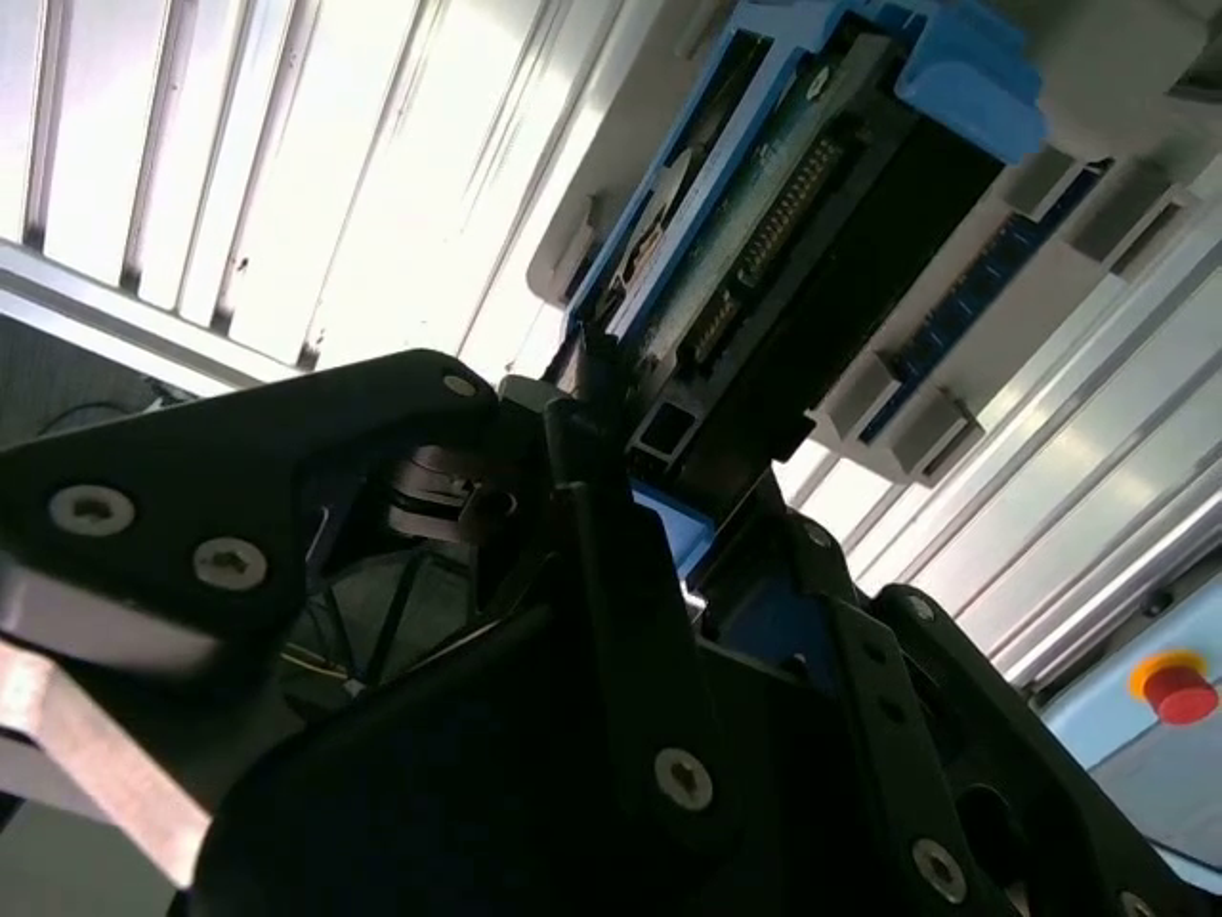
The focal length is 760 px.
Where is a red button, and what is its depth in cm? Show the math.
Pixel: (1180, 696)
Endpoints: (1159, 716), (1199, 675)
Span in pixels = √((1199 − 1159)² + (716 − 675)²) = 57 px
Physical span ≈ 2.8 cm
Distance from the camera = focal length × physical span / span in pixels = 760 × 2.8 / 57 = 37.3 cm
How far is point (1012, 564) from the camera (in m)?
0.40
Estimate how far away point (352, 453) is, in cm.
9.0
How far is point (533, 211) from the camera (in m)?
0.31
